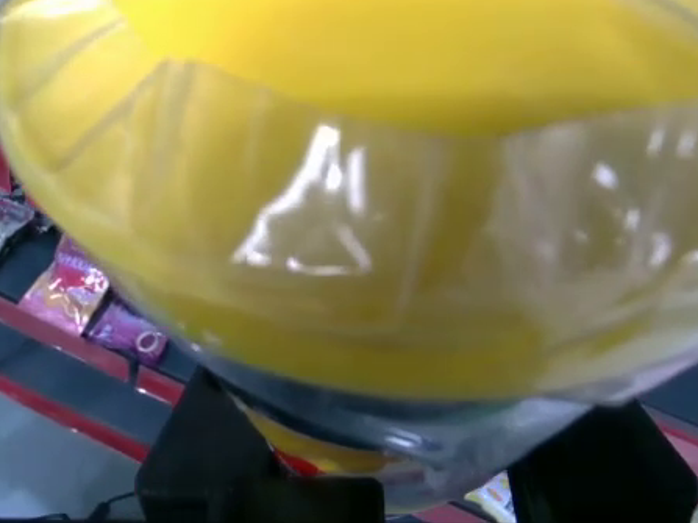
more distant of the surface at (17, 366) / the surface at (117, 350) ... The surface at (17, 366)
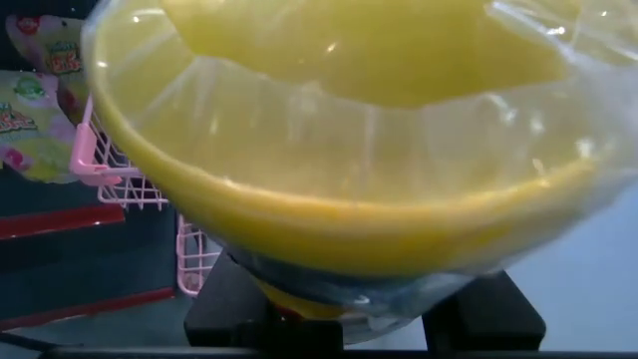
more distant of the surface at (85, 285) / the surface at (29, 131) ... The surface at (85, 285)
